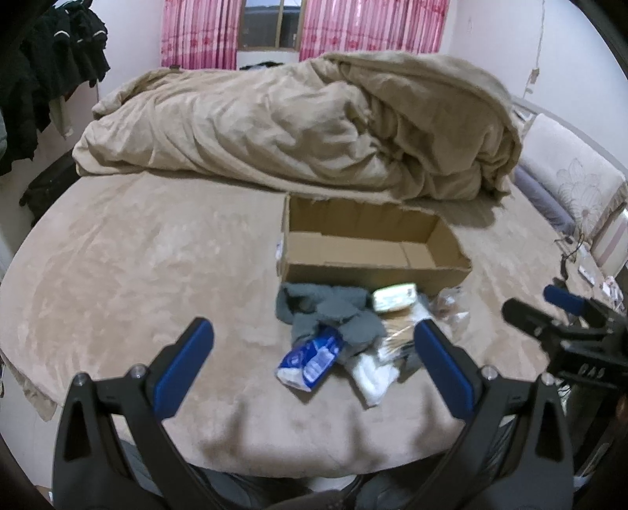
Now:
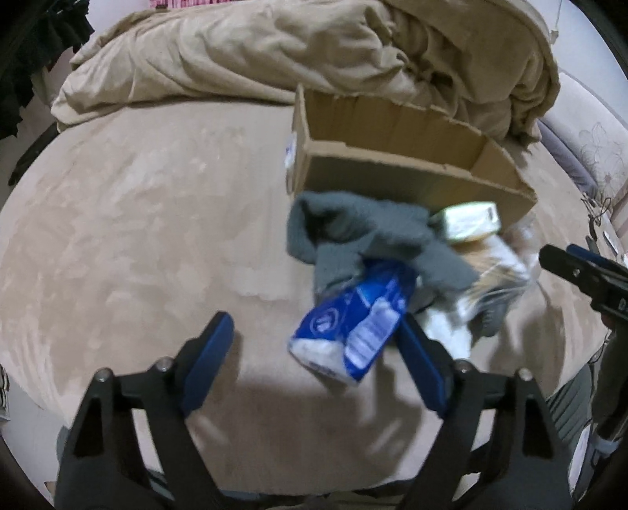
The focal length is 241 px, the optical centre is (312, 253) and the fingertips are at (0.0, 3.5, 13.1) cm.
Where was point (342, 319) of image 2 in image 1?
[303, 357]
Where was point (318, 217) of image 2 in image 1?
[294, 297]
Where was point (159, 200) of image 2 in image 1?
[188, 273]
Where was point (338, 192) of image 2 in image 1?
[305, 284]
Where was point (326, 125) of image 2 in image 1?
[307, 221]
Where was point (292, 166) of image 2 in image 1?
[280, 259]
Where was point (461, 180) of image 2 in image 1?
[390, 269]
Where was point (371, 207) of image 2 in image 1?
[325, 293]
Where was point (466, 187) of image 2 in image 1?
[397, 272]
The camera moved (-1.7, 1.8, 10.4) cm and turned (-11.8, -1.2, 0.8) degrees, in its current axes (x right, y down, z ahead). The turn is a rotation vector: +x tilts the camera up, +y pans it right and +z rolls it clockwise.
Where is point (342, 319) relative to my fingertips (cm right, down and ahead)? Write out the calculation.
In image 1: (303, 357)
Lens distortion: too large to triangulate
Estimated depth ≈ 11.2 cm
Right of the camera = (x - centre x) × depth / focal length = (342 - 312) × 11.2 / 241 = 1.4 cm
Down from the camera = (y - centre y) × depth / focal length = (319 - 253) × 11.2 / 241 = 3.1 cm
Offset = (right, down, depth) - fingertips = (1.4, 3.1, 11.2) - (0.0, 3.5, 13.1) = (1.4, -0.4, -1.9) cm
Would the fingertips close on that exact spot? yes
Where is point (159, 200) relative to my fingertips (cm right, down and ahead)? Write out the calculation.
In image 1: (188, 273)
Lens distortion: too large to triangulate
Estimated depth ≈ 18.5 cm
Right of the camera ≈ -14.0 cm
Down from the camera ≈ -4.9 cm
Offset = (right, down, depth) - fingertips = (-14.0, -4.9, 18.5) - (0.0, 3.5, 13.1) = (-14.0, -8.4, 5.4) cm
Would the fingertips close on that exact spot? no
